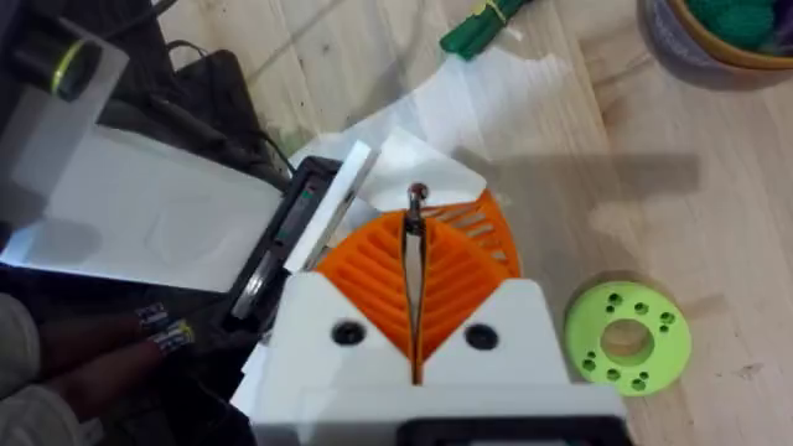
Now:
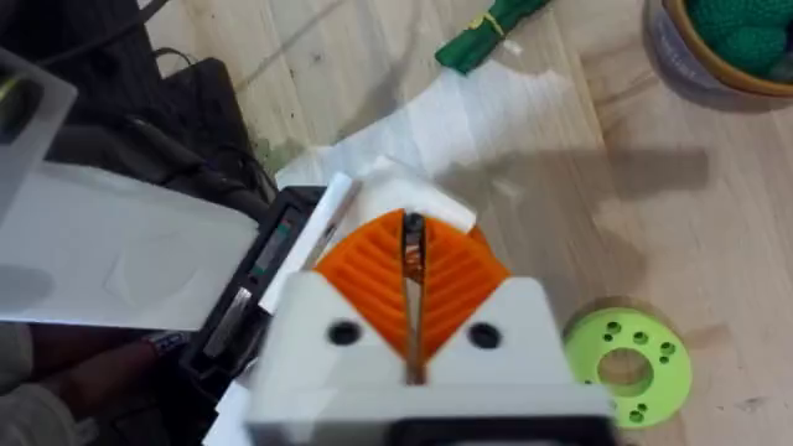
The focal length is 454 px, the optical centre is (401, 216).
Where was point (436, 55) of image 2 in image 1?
[441, 41]
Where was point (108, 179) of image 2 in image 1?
[149, 142]
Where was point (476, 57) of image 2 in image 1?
[479, 43]
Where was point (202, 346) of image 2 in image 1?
[231, 307]
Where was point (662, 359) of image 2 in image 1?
[662, 329]
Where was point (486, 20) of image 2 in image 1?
[488, 7]
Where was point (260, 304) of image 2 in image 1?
[285, 266]
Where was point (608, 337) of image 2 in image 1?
[611, 309]
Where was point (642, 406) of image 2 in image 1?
[644, 375]
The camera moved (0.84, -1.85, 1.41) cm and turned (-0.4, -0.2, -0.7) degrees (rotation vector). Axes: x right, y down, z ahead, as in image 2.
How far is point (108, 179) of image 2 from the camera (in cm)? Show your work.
In image 1: (149, 142)
Lens distortion: small
Without the rotation = (149, 142) rotated by (0.4, 0.2, 0.7) degrees = (152, 136)
Shift in x = 152 - 108 = 44 px
Pixels from centre = 152 - 401 = -249 px
Depth = (focal length * move right - pixels from centre * move ahead) / shift = (454 * 0.84 - (-249) * 1.41) / 44 = (381.36 - (-351.09)) / 44 = 732.45 / 44 = 16.6 cm
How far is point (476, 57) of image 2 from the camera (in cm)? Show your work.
In image 1: (479, 43)
Lens distortion: small
Without the rotation = (479, 43) rotated by (0.4, 0.2, 0.7) degrees = (483, 40)
Shift in y = 40 - 57 = -17 px
Pixels from centre = 40 - 216 = -176 px
Depth = (focal length * move down - pixels from centre * move ahead) / shift = (454 * (-1.85) - (-176) * 1.41) / (-17) = (-839.9 - (-248.16)) / (-17) = -591.74 / (-17) = 34.8 cm
